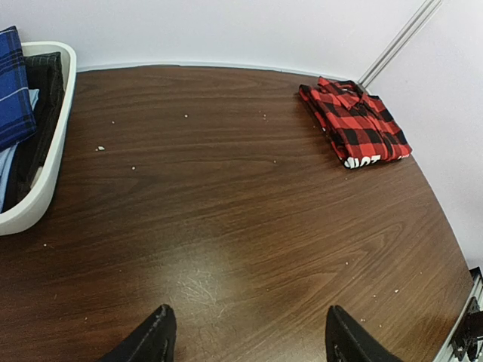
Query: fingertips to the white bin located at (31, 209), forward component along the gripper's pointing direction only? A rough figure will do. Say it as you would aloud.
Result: eight centimetres
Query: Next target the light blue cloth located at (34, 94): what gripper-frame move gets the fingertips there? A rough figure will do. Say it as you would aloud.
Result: left twenty-seven centimetres; up ten centimetres; forward nineteen centimetres
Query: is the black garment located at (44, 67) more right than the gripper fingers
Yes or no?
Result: no
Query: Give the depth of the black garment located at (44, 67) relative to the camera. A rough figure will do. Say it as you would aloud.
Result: twenty-four centimetres
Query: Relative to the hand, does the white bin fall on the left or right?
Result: left
